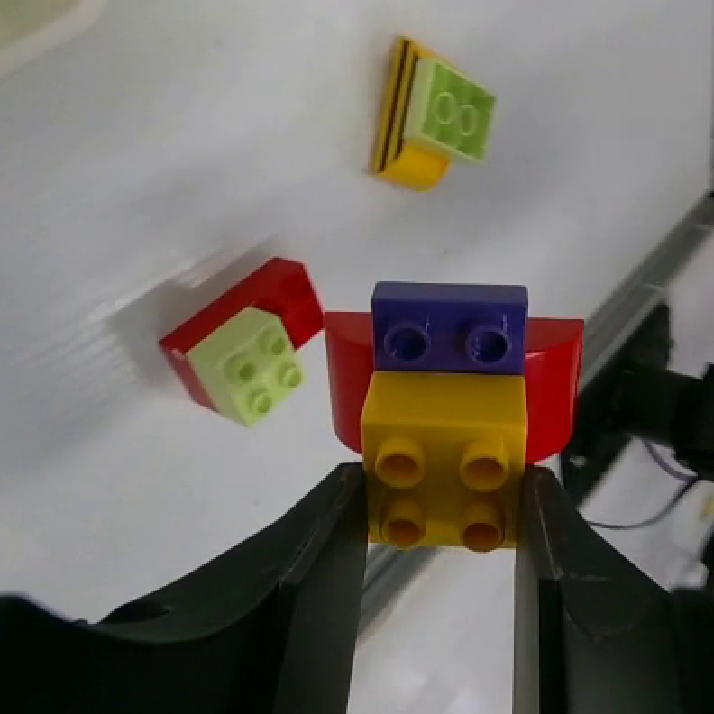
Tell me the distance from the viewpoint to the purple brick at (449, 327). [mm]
Around 143 mm.

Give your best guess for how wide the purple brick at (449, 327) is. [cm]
My estimate is 1.8 cm.

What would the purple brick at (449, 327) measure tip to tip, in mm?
32 mm or so.

